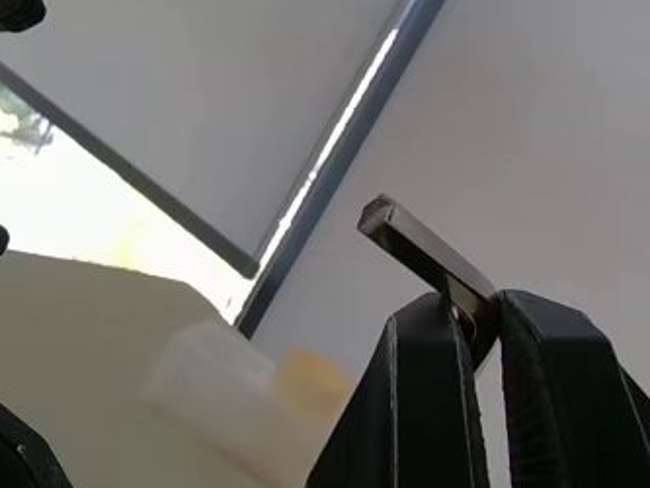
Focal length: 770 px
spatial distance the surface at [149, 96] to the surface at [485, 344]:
92 centimetres
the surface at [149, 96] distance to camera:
96 centimetres
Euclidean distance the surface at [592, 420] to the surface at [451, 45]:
89 centimetres
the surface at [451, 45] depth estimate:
92 centimetres
